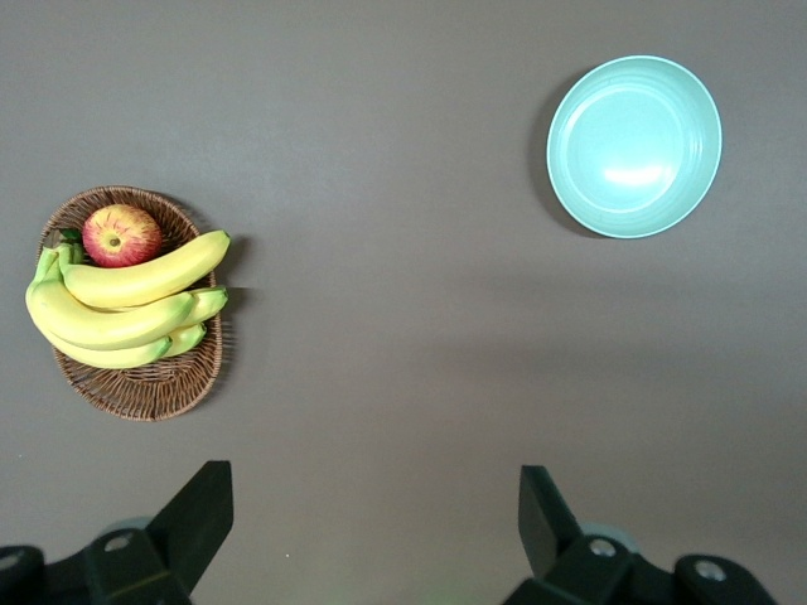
width of the plate at x=634, y=145	19.4 centimetres
